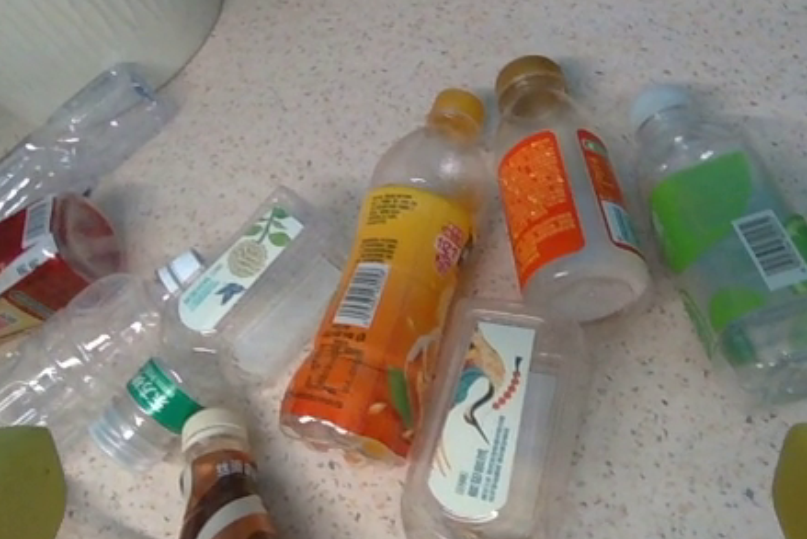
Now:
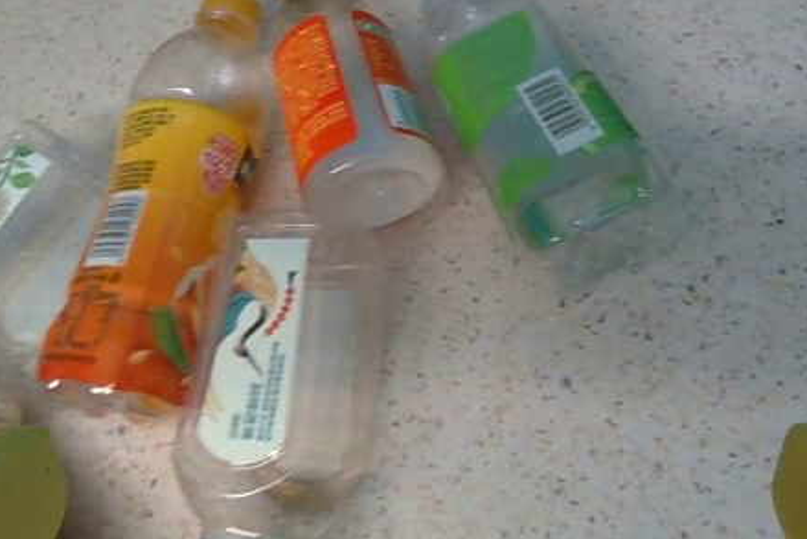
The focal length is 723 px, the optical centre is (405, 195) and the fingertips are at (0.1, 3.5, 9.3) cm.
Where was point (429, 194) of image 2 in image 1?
[631, 300]
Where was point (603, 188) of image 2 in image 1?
out of view
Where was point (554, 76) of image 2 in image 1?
[767, 217]
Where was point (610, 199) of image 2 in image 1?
out of view
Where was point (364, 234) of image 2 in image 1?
[573, 329]
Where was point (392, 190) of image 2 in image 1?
[602, 293]
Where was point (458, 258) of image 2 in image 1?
[650, 361]
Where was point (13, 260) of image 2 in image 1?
[265, 305]
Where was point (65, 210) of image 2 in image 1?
[304, 267]
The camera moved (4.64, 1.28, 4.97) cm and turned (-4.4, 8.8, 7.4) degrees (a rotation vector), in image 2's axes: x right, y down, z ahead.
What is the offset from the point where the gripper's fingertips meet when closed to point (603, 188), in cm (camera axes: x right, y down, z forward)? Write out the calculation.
Same point in image 1: out of view, so can't triangulate
Depth ~ 23.9 cm
Right of the camera = (x - centre x) * depth / focal length = (603 - 405) * 23.9 / 723 = 6.5 cm
Down from the camera = (y - centre y) * depth / focal length = (188 - 195) * 23.9 / 723 = -0.2 cm
Offset = (right, down, depth) - fingertips = (6.5, -0.2, 23.9) - (0.1, 3.5, 9.3) = (6.4, -3.7, 14.6) cm
Would the fingertips close on that exact spot? no
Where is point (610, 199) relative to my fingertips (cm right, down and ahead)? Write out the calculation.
Same point in image 1: out of view, so can't triangulate
Depth ~ 23.8 cm
Right of the camera = (x - centre x) * depth / focal length = (610 - 405) * 23.8 / 723 = 6.7 cm
Down from the camera = (y - centre y) * depth / focal length = (199 - 195) * 23.8 / 723 = 0.1 cm
Offset = (right, down, depth) - fingertips = (6.7, 0.1, 23.8) - (0.1, 3.5, 9.3) = (6.6, -3.4, 14.5) cm
Would the fingertips close on that exact spot? no
